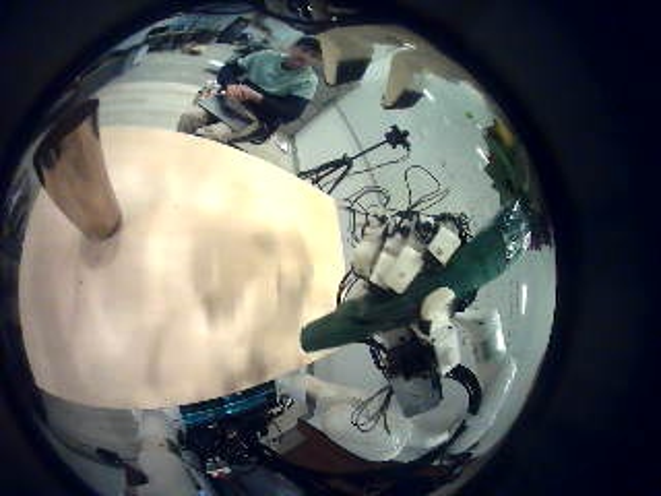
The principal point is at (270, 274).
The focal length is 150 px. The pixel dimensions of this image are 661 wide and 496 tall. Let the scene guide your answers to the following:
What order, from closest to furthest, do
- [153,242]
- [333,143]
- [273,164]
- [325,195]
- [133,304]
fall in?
[133,304] < [153,242] < [325,195] < [333,143] < [273,164]

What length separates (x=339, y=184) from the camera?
4.057ft

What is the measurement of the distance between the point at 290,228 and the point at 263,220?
117 millimetres

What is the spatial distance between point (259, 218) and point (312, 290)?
33.1 cm

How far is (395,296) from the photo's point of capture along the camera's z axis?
0.104 meters

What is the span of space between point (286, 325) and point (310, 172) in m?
0.904

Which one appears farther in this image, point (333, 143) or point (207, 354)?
point (333, 143)

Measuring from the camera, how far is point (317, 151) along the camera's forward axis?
4.631 feet

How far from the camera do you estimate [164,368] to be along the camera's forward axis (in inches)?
10.46

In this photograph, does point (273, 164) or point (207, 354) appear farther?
point (273, 164)

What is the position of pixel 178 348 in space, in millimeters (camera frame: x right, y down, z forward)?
(-212, 165, 295)

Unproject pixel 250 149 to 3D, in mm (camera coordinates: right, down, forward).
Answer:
(-228, -1332, 1345)

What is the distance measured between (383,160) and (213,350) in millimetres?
1617

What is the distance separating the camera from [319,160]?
1.397m

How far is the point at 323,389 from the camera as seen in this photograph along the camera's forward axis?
1.251ft

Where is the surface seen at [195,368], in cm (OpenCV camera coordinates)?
(-18.3, 22.3, 30.7)

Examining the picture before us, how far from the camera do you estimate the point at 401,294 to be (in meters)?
0.100

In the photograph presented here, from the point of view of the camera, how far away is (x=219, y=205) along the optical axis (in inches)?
15.59

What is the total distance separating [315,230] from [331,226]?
158 mm

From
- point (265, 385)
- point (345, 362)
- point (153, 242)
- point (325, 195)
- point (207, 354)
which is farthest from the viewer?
point (345, 362)

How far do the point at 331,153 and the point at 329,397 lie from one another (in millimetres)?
1899

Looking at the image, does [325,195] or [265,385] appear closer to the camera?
[265,385]

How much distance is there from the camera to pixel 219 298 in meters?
0.371
